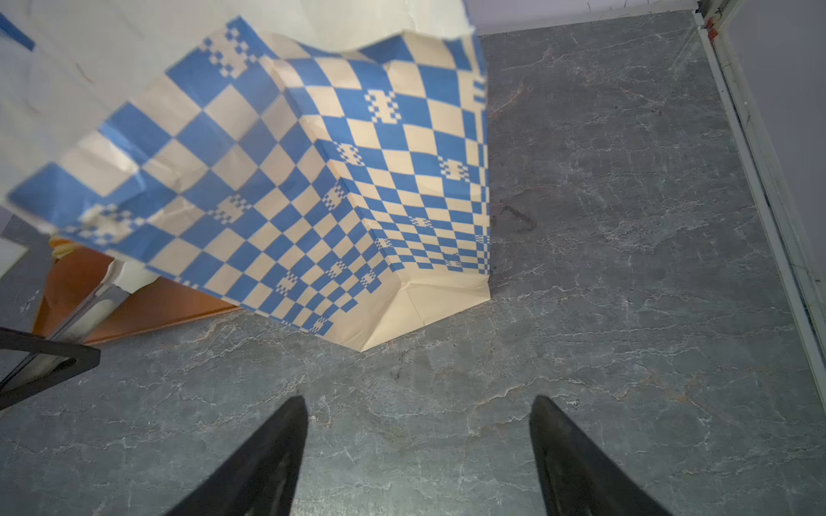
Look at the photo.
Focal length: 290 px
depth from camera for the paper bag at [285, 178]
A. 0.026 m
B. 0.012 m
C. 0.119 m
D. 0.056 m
C
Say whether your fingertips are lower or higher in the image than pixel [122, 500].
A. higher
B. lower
A
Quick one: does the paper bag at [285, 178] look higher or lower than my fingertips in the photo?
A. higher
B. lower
A
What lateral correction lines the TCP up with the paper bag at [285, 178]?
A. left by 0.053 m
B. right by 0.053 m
A
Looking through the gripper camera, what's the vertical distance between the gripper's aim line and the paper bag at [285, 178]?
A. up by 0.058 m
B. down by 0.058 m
A
